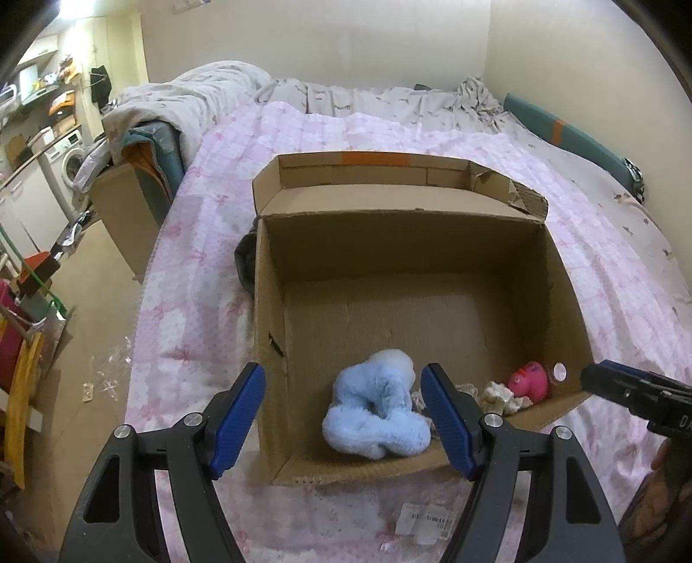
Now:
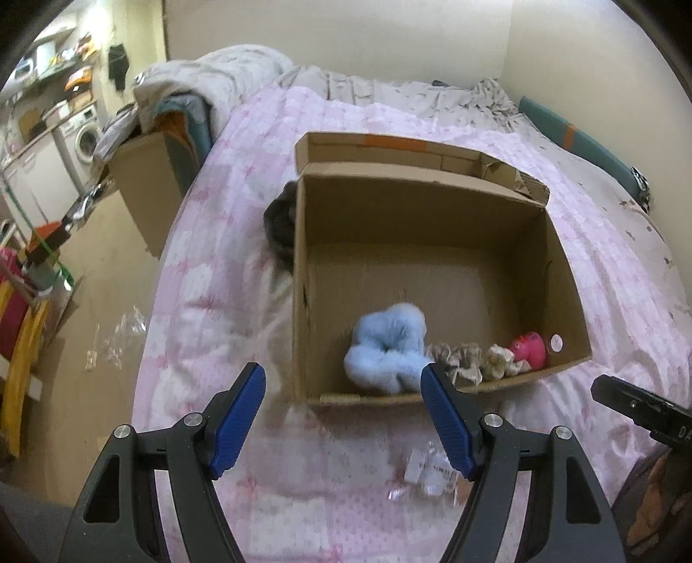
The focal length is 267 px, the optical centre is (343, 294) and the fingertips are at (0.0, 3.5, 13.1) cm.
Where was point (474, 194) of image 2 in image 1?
[463, 218]
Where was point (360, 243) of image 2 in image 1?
[339, 278]
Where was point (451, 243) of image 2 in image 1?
[440, 269]
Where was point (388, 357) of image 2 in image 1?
[369, 422]
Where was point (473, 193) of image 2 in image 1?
[461, 218]
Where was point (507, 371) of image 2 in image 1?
[506, 410]
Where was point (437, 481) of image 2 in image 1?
[431, 531]
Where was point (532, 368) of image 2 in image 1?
[533, 403]
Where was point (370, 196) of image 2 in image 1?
[344, 232]
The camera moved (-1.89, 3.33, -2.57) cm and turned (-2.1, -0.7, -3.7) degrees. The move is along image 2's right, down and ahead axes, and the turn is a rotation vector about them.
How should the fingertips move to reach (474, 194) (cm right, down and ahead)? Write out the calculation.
Match in image 1: (463, 218)
Lens distortion: too large to triangulate
Depth ~ 23.0 cm
Right of the camera ~ 13.2 cm
Down from the camera ~ -10.1 cm
Offset = (right, down, depth) - fingertips = (13.2, -10.1, 23.0) - (0.0, 3.5, 13.1) = (13.2, -13.6, 9.9) cm
Between the fingers? no
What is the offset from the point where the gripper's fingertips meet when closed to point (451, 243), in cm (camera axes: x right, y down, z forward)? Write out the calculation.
Match in image 1: (440, 269)
Lens distortion: too large to triangulate
Depth ~ 31.0 cm
Right of the camera ~ 13.5 cm
Down from the camera ~ -6.5 cm
Offset = (right, down, depth) - fingertips = (13.5, -6.5, 31.0) - (0.0, 3.5, 13.1) = (13.5, -10.0, 17.9) cm
Between the fingers? no
